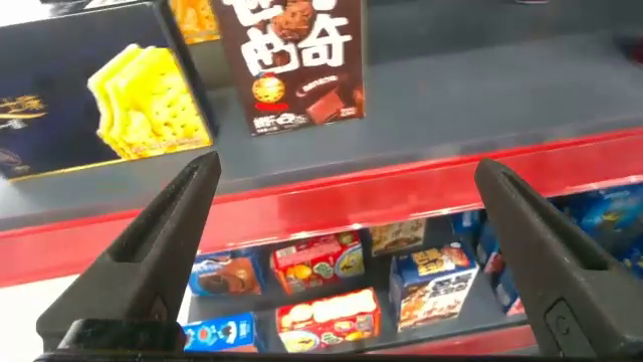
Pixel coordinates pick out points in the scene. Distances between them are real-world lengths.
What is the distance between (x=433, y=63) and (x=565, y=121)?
114mm

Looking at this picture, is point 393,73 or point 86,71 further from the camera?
point 393,73

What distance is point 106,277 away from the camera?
0.238ft

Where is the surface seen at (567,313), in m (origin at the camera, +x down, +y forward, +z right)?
(0.030, 0.077, 0.059)

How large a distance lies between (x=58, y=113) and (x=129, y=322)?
0.208 metres

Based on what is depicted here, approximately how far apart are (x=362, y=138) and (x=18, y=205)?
237mm

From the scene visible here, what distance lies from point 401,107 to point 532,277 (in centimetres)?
18.4

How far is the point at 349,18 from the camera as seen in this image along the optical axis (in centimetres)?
19.6

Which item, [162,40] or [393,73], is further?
[393,73]

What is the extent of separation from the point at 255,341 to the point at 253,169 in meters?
0.305

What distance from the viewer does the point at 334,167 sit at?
21.2 centimetres

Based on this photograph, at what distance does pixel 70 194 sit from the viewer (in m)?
0.223

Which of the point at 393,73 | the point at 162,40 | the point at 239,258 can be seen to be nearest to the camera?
the point at 162,40

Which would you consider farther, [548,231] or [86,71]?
[86,71]

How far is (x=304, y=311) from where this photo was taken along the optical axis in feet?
1.459

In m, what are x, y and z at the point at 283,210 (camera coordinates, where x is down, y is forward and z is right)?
(0.016, 0.211, -0.024)

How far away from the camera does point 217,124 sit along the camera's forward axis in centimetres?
26.2

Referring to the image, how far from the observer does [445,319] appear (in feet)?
1.580

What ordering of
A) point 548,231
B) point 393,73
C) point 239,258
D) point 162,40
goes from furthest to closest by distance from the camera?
point 239,258
point 393,73
point 162,40
point 548,231

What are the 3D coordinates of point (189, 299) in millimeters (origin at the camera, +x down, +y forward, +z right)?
(190, 548, -220)

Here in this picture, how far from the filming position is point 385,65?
295mm

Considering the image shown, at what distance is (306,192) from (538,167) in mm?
154

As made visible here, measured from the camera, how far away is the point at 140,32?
0.625 ft
